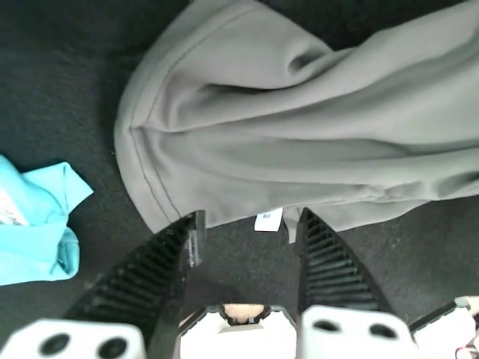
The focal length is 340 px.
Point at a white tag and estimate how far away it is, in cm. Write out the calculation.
Pixel: (268, 221)
Edges: (256, 219), (281, 219)
Apparent size = 281 - 256 = 25 px
True size ~ 1.5 cm
Depth = focal length * true size / apparent size = 340 * 1.5 / 25 = 20.4 cm
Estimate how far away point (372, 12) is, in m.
0.152
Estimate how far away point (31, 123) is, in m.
0.171
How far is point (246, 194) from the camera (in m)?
0.185
